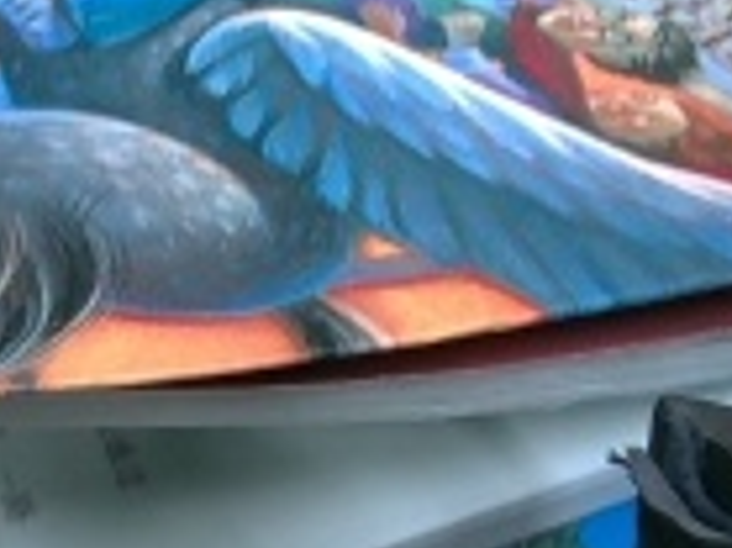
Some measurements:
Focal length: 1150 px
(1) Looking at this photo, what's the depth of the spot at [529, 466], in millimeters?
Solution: About 151 mm.
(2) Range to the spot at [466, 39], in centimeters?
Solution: About 16.9 cm.
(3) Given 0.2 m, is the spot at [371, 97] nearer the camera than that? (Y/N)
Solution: Y.
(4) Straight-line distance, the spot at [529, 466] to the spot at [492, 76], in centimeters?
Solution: About 5.3 cm.
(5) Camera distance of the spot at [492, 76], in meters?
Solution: About 0.164 m.
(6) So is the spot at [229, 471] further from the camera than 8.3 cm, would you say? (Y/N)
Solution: Y.
